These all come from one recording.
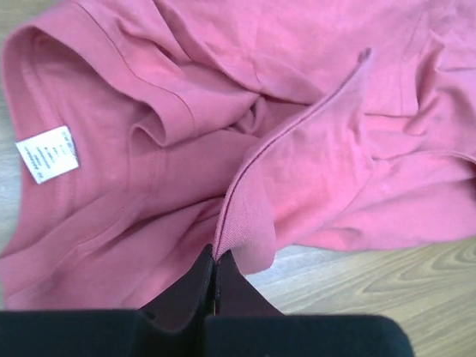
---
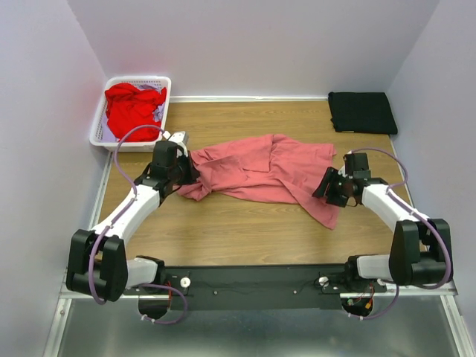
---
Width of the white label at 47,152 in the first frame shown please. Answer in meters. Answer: About 0.030 m across.
